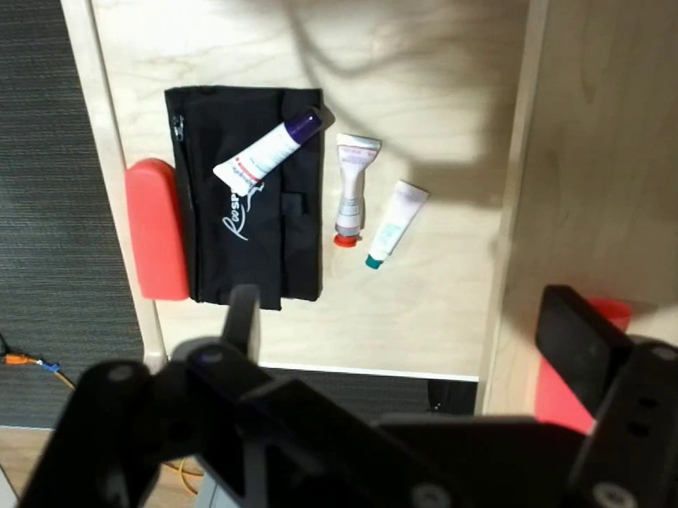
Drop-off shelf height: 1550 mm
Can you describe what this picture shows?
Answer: A robot gripper's dark parts frame a pale wooden surface holding a black fabric pouch and three small tubes with different coloured caps, one of them lying on the pouch.
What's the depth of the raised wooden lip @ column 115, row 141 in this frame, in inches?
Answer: 14.4 inches.
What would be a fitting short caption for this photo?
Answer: Small tubes and a pouch on wood
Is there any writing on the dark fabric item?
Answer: Yes, it has white lettering on it.
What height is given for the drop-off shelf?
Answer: 1550 mm
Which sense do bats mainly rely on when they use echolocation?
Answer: Bats mainly rely on hearing when they echolocate.
